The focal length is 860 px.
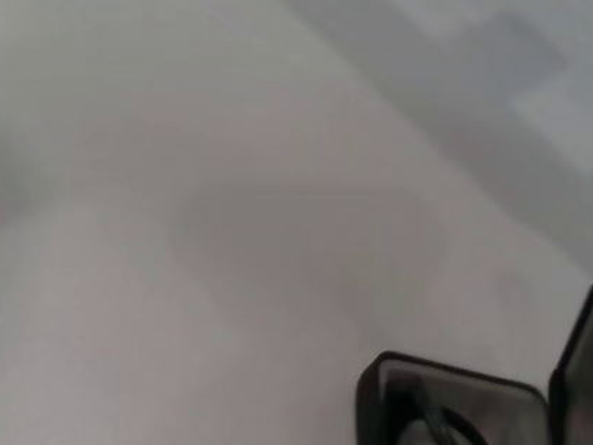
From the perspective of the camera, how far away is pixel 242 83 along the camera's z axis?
1.149 ft

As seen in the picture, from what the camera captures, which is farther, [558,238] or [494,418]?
[558,238]

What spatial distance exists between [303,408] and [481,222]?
13.0 centimetres

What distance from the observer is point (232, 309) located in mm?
283

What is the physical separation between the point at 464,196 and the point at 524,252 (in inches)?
1.32

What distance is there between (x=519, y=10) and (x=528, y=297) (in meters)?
0.210

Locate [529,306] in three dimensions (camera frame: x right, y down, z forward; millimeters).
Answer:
(92, 33, 342)

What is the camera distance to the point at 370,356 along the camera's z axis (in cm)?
29.5

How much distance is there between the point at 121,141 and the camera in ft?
0.998

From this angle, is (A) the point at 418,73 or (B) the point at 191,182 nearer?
(B) the point at 191,182

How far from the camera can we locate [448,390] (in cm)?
28.2

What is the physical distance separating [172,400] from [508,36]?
0.300 m

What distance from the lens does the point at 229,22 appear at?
0.370 meters

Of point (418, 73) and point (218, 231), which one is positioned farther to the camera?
point (418, 73)

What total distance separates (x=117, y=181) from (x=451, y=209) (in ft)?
0.465

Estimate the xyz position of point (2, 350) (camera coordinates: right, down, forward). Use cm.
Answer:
(-8.2, 3.6, 24.2)

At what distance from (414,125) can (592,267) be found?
3.83 inches

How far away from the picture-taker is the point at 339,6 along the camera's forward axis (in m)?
0.414

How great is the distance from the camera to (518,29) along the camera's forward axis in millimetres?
474

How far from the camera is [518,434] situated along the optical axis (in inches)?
10.93

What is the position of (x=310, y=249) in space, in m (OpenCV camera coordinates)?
(0.005, 0.010, 0.312)
